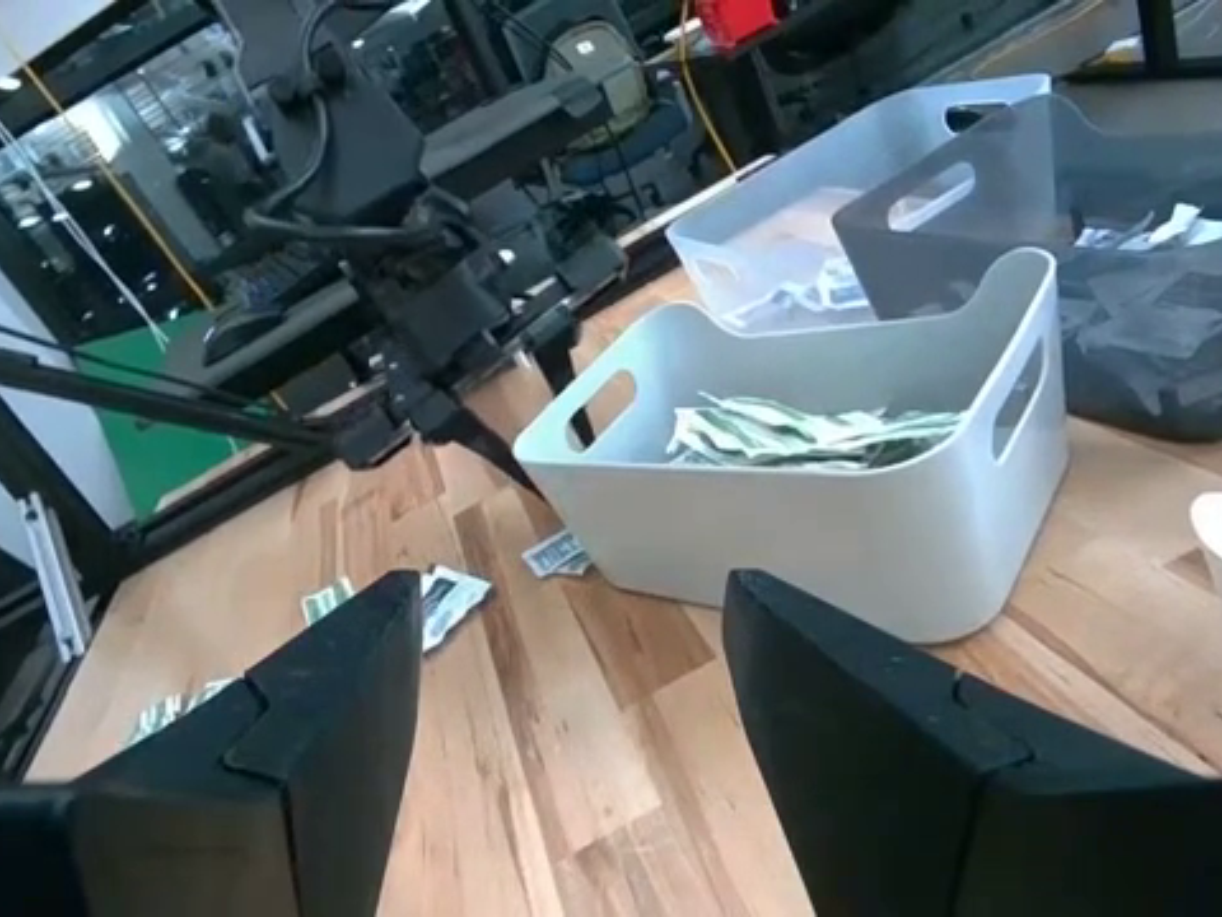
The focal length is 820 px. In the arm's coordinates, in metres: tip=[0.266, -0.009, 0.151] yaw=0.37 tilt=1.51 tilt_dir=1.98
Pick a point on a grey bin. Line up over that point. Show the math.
Grey bin: at (1185, 322)
Going straight down, the gripper lands: below the image
Error right in the image ~ 0.194 m
Error up in the image ~ 0.191 m
Image right, in the arm's axes = (cos(yaw), sin(yaw)) = (cos(0.37), sin(0.37)) = (0.932, 0.362)
Image up, in the arm's axes = (-sin(yaw), cos(yaw)) = (-0.362, 0.932)
Move = error right * image right + error up * image up = 0.194 * (0.932, 0.362) + 0.191 * (-0.362, 0.932) = (0.112, 0.248) m
New position = tip + move = (0.266, -0.009) + (0.112, 0.248) = (0.378, 0.239) m
Distance to move = sqrt(0.112**2 + 0.248**2) = 0.272 m
Lined up to begin with (within 0.02 m)? 0.272 >= 0.02, so no
